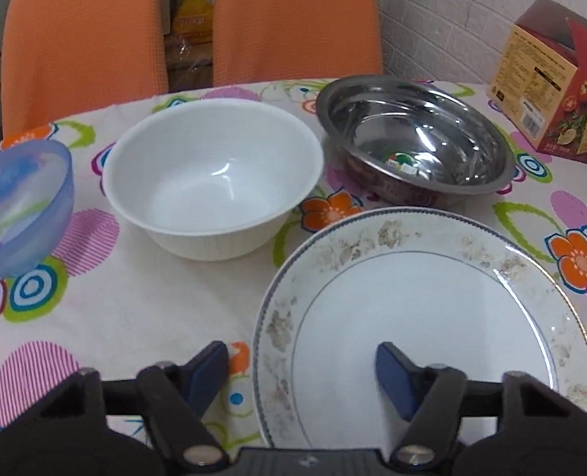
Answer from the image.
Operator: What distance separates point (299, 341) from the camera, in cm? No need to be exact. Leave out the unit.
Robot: 16
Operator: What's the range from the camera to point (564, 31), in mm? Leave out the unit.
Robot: 272
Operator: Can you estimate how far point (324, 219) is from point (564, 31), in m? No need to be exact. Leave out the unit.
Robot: 0.37
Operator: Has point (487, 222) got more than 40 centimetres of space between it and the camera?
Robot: no
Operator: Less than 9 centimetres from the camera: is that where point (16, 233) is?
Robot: no
